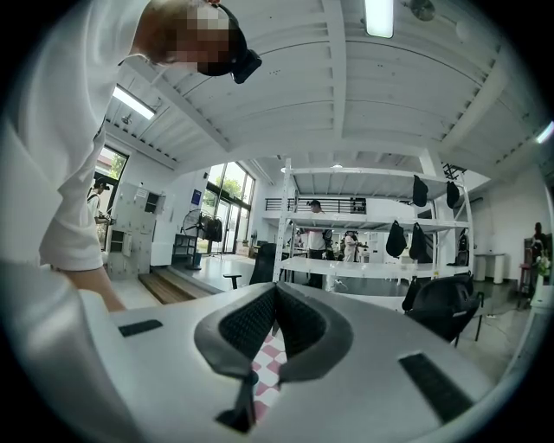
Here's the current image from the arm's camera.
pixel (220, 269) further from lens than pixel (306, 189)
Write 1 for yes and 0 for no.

1

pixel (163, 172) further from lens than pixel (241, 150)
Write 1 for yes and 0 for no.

1

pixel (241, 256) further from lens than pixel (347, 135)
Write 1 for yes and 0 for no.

1

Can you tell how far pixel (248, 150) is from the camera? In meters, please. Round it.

2.0

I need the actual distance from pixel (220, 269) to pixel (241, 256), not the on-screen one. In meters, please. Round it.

2.3

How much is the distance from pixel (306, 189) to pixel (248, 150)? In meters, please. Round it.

1.3

